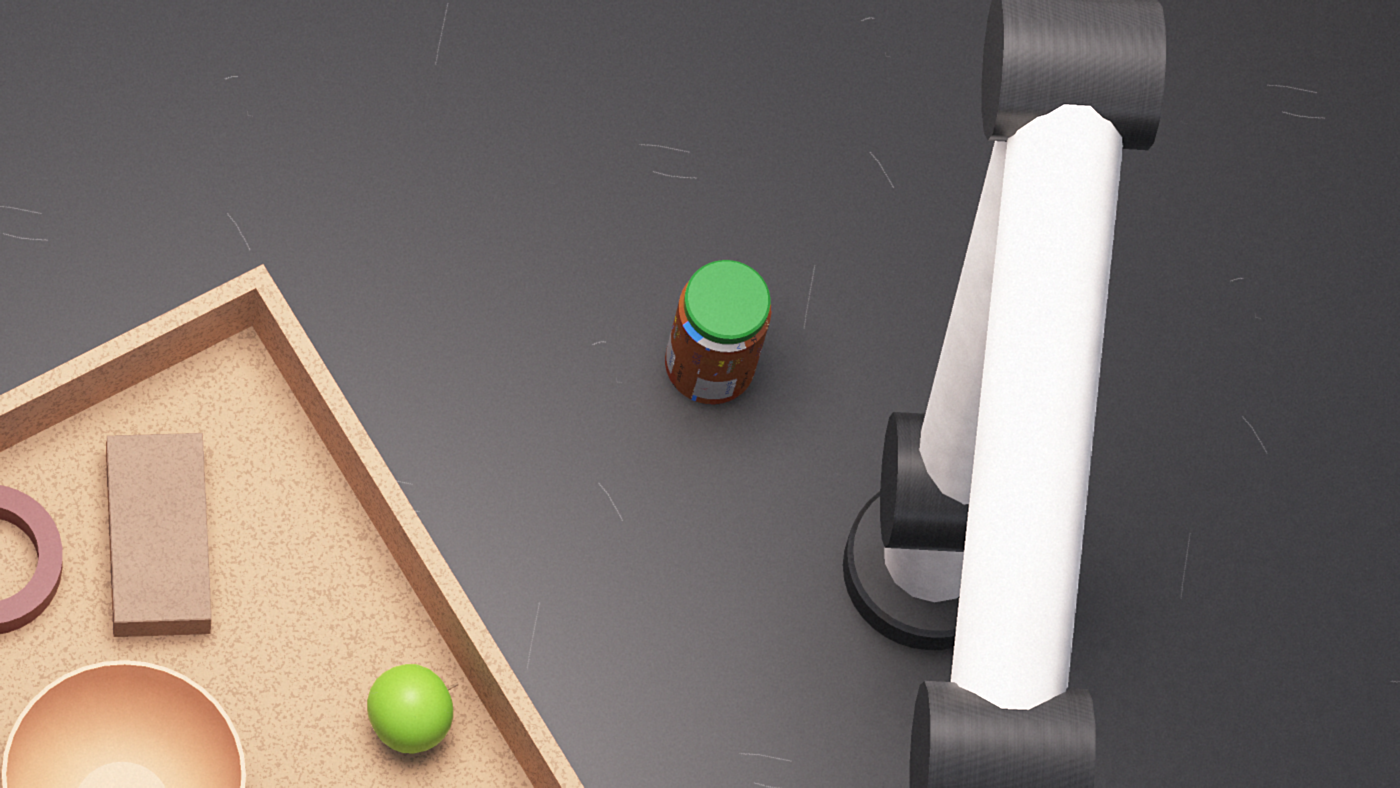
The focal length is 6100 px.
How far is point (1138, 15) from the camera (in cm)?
399.1
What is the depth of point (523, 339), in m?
4.64
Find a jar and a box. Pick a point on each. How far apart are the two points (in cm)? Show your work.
Jar: pixel (718, 332), depth ≈ 452.0 cm
Box: pixel (158, 535), depth ≈ 450.9 cm
Difference across the image ≈ 44.0 cm
Depth difference = 452.0 − 450.9 = 1.1 cm
Total distance = √(difference across the image² + depth difference²) = √(44.0² + 1.1²) = 44.0 cm
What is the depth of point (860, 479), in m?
4.62
